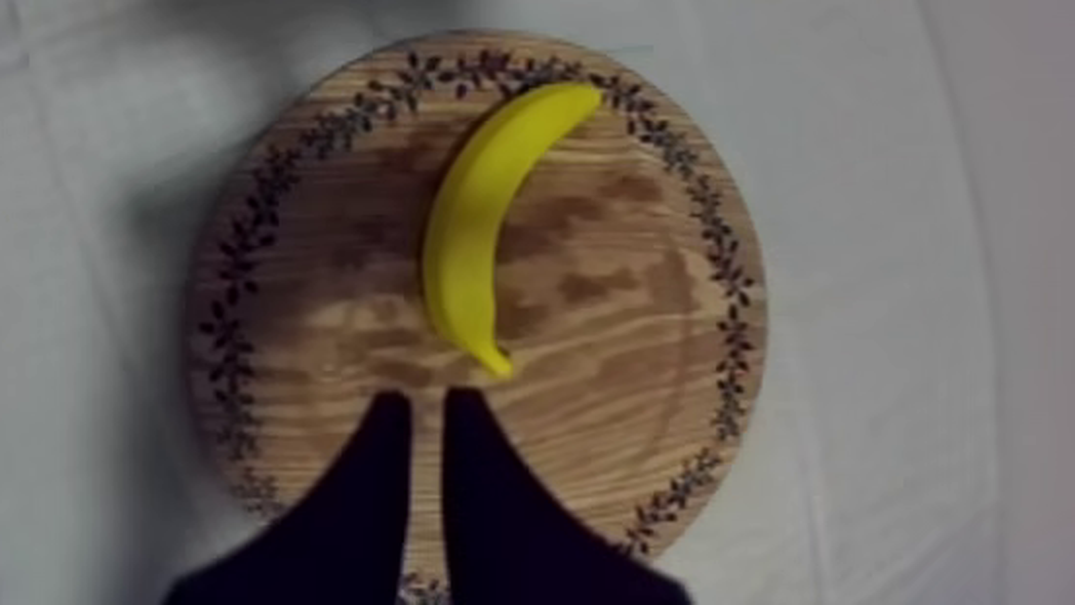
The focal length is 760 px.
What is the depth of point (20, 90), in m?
0.324
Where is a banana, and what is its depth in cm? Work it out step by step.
Position in the image: (541, 114)
Endpoints: (454, 343), (538, 89)
Size in the image = √((538 - 454)² + (343 - 89)²) = 268 px
Real size ≈ 12.5 cm
Depth = focal length · real size / size in the image = 760 · 12.5 / 268 = 35.4 cm
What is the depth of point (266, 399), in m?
0.348
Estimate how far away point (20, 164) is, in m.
0.325
